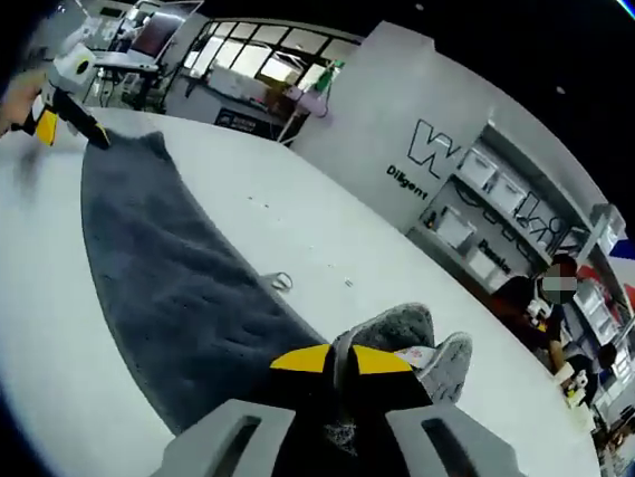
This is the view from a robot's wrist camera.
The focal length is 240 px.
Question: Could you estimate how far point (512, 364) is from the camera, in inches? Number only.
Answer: 16.7

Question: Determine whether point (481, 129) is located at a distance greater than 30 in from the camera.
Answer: yep

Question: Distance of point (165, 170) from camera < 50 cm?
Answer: yep

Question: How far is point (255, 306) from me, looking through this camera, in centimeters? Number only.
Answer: 20.5

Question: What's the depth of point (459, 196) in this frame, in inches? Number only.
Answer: 83.7

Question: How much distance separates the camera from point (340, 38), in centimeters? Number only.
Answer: 281.1

